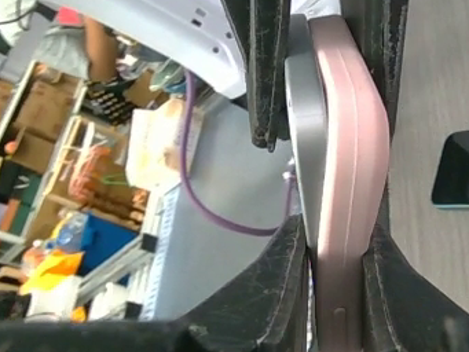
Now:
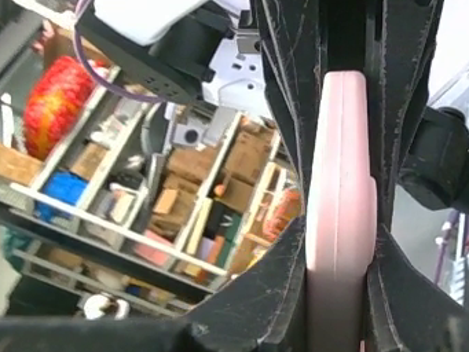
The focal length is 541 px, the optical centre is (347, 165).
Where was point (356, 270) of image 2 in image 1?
moved
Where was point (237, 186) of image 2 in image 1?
[33, 142]
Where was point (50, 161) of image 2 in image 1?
out of view
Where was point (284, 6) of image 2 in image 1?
moved
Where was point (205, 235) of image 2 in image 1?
out of view
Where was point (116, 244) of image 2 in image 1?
out of view
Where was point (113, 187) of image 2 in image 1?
out of view
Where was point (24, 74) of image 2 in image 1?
out of view
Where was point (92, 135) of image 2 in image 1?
out of view
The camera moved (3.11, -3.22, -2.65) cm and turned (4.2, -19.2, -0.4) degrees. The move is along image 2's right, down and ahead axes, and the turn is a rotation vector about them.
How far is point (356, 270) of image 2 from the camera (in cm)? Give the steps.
In image 1: it moved, so can't triangulate
Depth ≈ 10.3 cm
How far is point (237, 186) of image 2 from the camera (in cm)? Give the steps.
In image 1: (33, 142)
Lens distortion: small
With the camera's turn undone = (33, 142) rotated by (-4.2, 19.2, 0.4) degrees = (243, 181)
Shift in x = 243 − 237 = 6 px, too small to triangulate
Depth ≈ 370.9 cm
